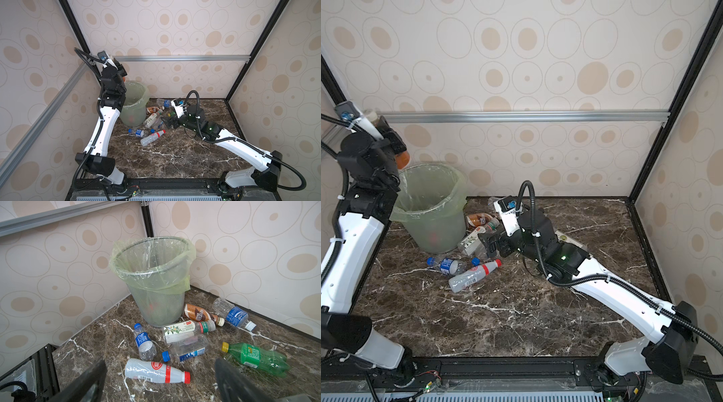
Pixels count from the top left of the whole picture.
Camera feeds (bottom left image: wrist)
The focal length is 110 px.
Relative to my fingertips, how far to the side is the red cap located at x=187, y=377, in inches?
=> right 3.3 in
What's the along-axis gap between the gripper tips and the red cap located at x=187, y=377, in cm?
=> approximately 14.4 cm
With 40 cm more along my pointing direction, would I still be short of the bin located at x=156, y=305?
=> no
